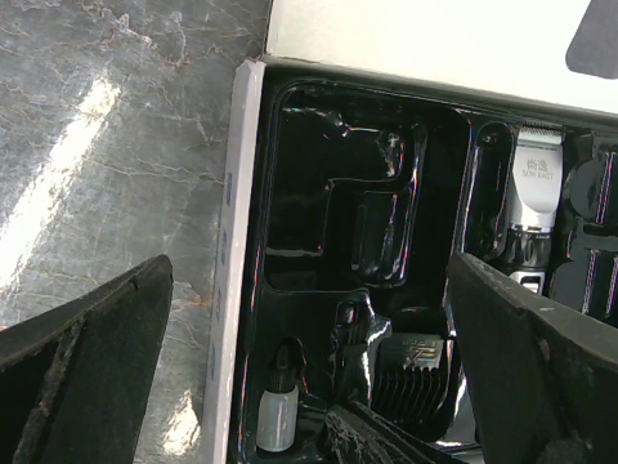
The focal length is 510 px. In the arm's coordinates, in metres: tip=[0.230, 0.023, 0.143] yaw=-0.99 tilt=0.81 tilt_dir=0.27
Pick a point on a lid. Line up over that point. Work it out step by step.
Lid: pixel (574, 1)
Spot straight below the gripper: (257, 225)
Offset right in the picture ≈ 0.144 m
Offset up in the picture ≈ 0.099 m
Picture right, in the arm's axes = (cos(yaw), sin(yaw)) = (cos(-0.99), sin(-0.99)) = (0.549, -0.836)
Picture up, in the arm's axes = (-sin(yaw), cos(yaw)) = (0.836, 0.549)
Move = offset right * picture right + offset up * picture up = 0.144 * (0.549, -0.836) + 0.099 * (0.836, 0.549) = (0.162, -0.066) m
New position = tip + move = (0.230, 0.023) + (0.162, -0.066) = (0.392, -0.043) m
Distance to move = sqrt(0.162^2 + (-0.066)^2) = 0.175 m
Lined up already (within 0.02 m)? 0.175 >= 0.02, so no
